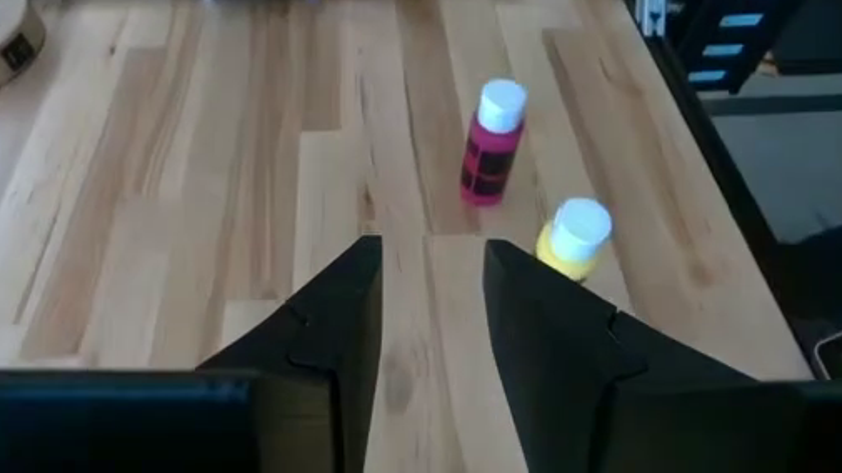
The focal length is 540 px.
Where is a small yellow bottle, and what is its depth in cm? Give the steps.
Location: (572, 238)
Edges: (553, 221), (598, 249)
Size in pixels = √((598 - 553)² + (249 - 221)²) = 53 px
True size ≈ 2.6 cm
Distance from the camera = focal length × true size / size in pixels = 540 × 2.6 / 53 = 26.5 cm
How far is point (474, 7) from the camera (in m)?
0.529
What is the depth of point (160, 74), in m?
0.479
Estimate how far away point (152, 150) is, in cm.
42.7
